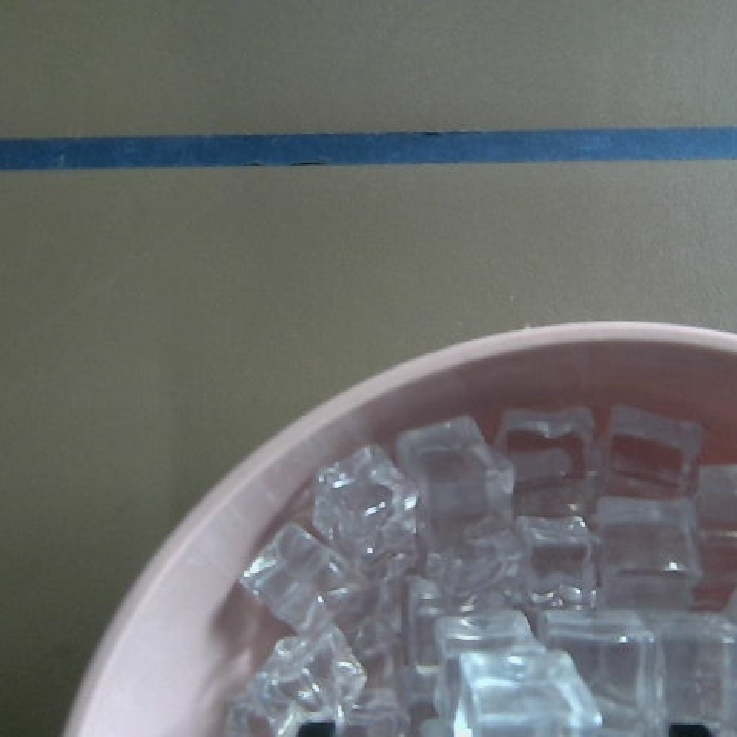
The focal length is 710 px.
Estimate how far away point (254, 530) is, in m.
0.16
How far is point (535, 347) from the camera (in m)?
0.13
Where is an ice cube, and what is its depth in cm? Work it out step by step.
Position in the image: (548, 446)
Edges: (545, 413), (550, 516)
Size in the image = √((550 - 545)² + (516 - 413)²) = 103 px
Physical size ≈ 2.6 cm
Depth = focal length × physical size / size in the image = 710 × 2.6 / 103 = 17.9 cm
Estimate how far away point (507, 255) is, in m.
0.23
